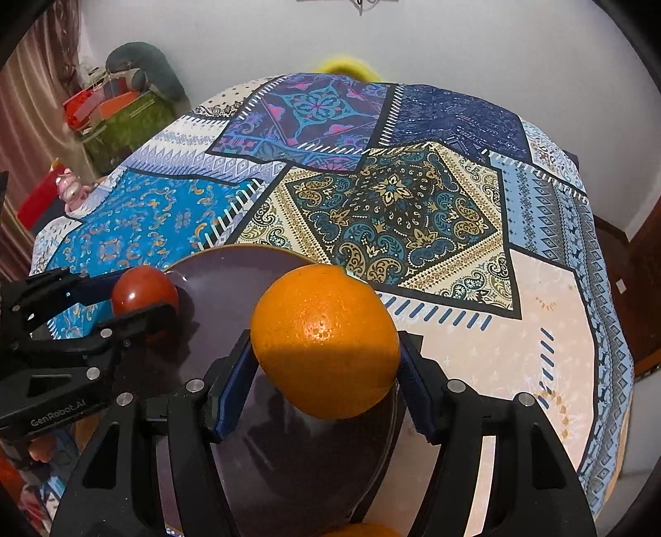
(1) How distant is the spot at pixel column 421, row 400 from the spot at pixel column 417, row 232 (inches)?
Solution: Best guess: 6.0 in.
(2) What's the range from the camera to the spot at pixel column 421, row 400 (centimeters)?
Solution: 7.1 cm, roughly.
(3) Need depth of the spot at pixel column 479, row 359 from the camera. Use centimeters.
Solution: The camera is 13.2 cm from the spot at pixel column 479, row 359.
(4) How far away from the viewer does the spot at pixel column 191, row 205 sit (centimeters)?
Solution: Maybe 24.0 cm.
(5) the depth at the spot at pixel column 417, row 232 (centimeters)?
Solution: It's about 19.7 cm away.
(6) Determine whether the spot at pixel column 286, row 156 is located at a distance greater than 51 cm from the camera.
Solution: No.
